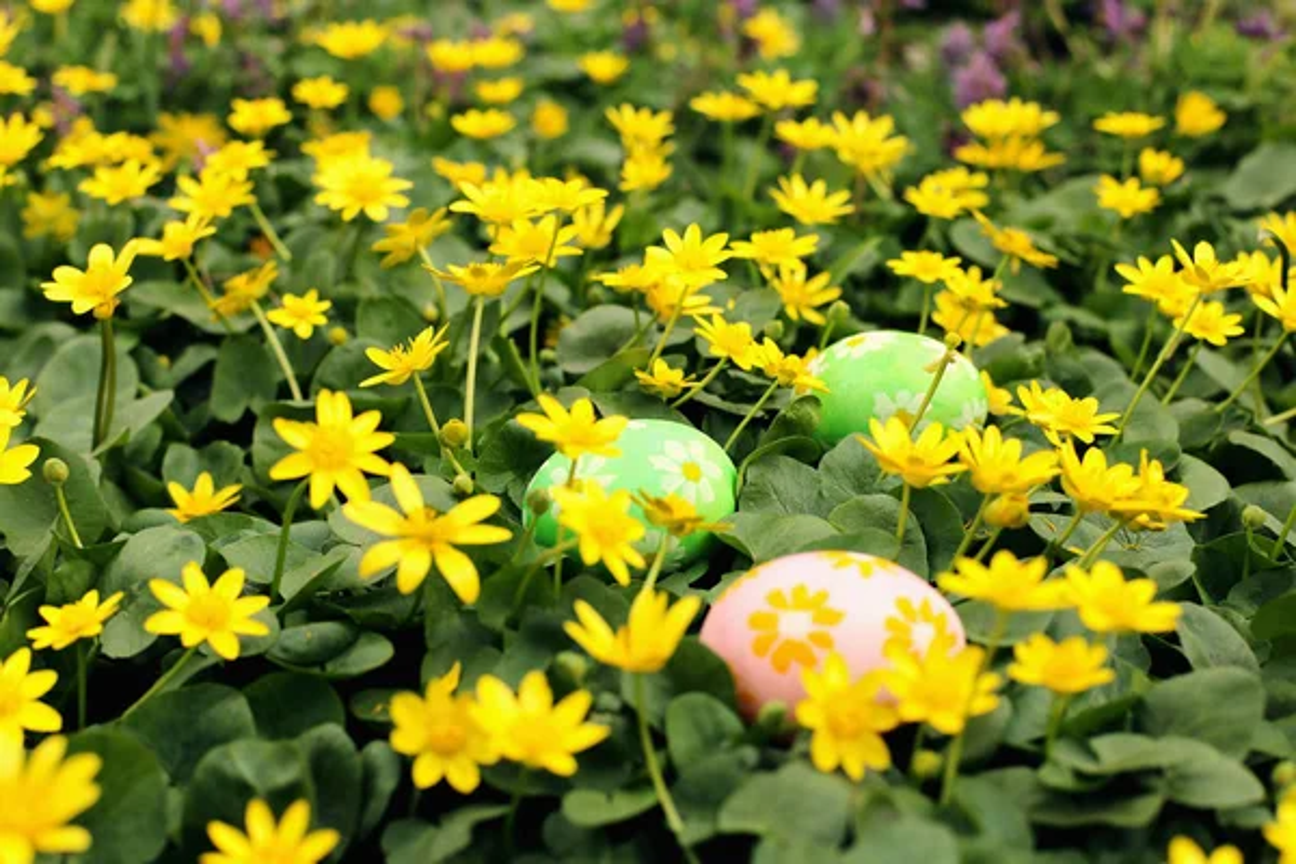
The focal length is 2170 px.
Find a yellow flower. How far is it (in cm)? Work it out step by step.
Location: (426, 536)
Endpoints: (342, 510), (504, 541)
Size in the image = √((504 - 342)² + (541 - 510)²) = 165 px
True size ≈ 3.6 cm
Depth = focal length × true size / size in the image = 2170 × 3.6 / 165 = 47.3 cm
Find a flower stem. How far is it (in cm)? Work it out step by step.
Location: (474, 368)
Endpoints: (467, 450), (478, 297)
Size in the image = √((478 - 467)² + (450 - 297)²) = 153 px
True size ≈ 4.2 cm
Depth = focal length × true size / size in the image = 2170 × 4.2 / 153 = 59.6 cm
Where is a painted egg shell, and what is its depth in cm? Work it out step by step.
Location: (819, 621)
Endpoints: (705, 644), (940, 595)
Size in the image = √((940 - 705)² + (644 - 595)²) = 240 px
True size ≈ 5.4 cm
Depth = focal length × true size / size in the image = 2170 × 5.4 / 240 = 48.8 cm
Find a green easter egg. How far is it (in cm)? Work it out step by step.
Location: (653, 476)
Endpoints: (528, 487), (737, 478)
Size in the image = √((737 - 528)² + (487 - 478)²) = 209 px
True size ≈ 5.2 cm
Depth = focal length × true size / size in the image = 2170 × 5.2 / 209 = 54.0 cm
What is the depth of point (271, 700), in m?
0.502
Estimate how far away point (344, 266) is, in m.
0.724
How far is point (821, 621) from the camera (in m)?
0.481
